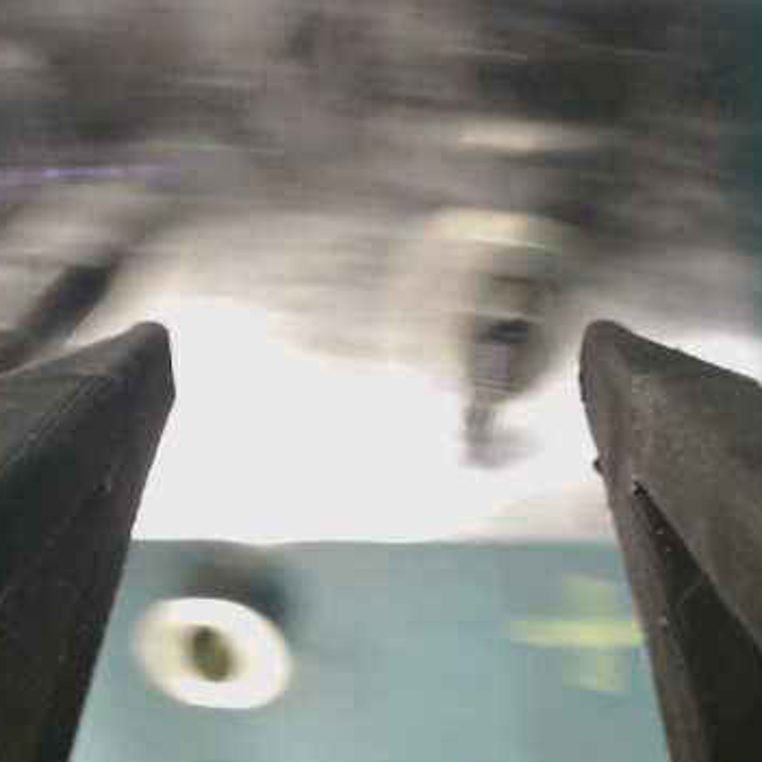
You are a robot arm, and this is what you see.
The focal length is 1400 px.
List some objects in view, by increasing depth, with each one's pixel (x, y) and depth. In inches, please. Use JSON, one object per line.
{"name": "yellow-green cross", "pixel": [595, 632], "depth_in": 10.3}
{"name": "white and black ring", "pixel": [202, 652], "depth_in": 10.8}

